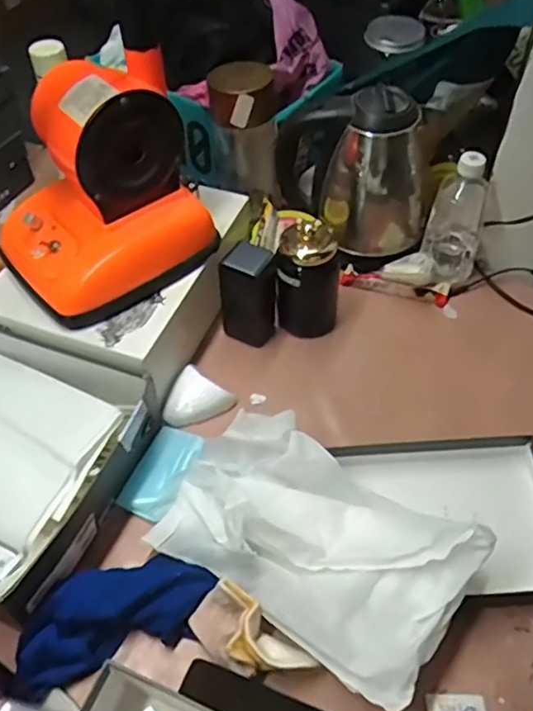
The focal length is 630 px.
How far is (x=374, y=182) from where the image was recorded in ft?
2.714

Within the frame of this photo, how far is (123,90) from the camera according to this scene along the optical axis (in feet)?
1.958

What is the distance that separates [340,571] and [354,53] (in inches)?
34.60

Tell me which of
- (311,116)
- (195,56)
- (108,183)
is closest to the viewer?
(108,183)

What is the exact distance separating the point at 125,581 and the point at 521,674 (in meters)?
0.368

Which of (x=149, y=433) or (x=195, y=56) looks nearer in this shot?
(x=149, y=433)

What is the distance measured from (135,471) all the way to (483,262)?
552mm

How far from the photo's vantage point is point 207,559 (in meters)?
0.602

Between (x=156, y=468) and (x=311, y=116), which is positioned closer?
(x=156, y=468)

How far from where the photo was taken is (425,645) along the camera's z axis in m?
0.529

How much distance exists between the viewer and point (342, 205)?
841mm

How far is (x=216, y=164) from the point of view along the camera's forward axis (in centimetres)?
95.3

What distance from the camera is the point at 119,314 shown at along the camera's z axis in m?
0.694

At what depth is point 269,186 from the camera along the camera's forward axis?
2.850ft

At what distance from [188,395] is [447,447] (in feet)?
0.964

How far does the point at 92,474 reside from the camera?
65.3 centimetres

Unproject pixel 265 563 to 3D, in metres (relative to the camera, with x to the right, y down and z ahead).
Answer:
(-0.001, 0.191, 0.580)

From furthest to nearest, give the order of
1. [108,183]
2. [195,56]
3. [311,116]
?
[195,56] → [311,116] → [108,183]

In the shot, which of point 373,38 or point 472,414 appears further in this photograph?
point 373,38

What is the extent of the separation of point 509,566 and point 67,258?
0.551 metres

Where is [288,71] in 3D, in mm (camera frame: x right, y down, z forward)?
(31, -395, 865)

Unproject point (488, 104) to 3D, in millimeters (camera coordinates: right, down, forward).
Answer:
(351, -396, 986)

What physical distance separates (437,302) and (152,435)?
415 mm
